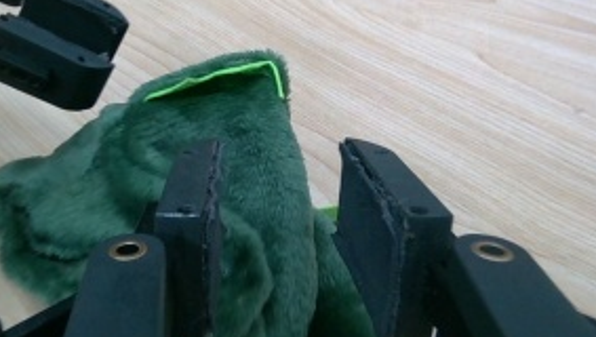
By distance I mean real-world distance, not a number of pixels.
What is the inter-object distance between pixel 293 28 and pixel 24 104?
0.18 metres

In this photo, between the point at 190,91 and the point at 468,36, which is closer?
the point at 190,91

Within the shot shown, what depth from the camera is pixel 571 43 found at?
0.26 meters

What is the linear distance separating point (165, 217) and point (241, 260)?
0.089 ft

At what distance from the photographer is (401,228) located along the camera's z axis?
7.6 cm

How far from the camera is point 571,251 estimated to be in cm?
19.0

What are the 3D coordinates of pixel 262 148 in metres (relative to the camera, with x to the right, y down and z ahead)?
(-0.009, -0.005, 0.110)

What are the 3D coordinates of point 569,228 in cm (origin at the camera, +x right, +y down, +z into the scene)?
(10.6, 2.3, 19.6)

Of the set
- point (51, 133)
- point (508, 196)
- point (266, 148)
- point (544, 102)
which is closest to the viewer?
point (266, 148)

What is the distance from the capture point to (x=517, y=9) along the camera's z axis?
28.0 cm

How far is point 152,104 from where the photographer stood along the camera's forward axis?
0.13 m

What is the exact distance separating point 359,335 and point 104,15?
14.5 cm

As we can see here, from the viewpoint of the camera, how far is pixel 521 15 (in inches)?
10.86

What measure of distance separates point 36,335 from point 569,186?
0.21 meters

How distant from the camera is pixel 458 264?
0.07 meters

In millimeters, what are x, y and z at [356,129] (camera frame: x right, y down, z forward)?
(29, -20, 235)

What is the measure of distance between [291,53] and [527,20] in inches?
5.29

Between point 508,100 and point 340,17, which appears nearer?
point 508,100

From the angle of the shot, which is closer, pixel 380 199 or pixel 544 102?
pixel 380 199

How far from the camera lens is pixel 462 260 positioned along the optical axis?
2.72 inches

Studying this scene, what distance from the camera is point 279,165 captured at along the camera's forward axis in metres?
0.11

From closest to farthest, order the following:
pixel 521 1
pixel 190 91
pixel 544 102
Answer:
pixel 190 91 → pixel 544 102 → pixel 521 1

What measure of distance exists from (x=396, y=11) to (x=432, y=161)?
11.7 centimetres
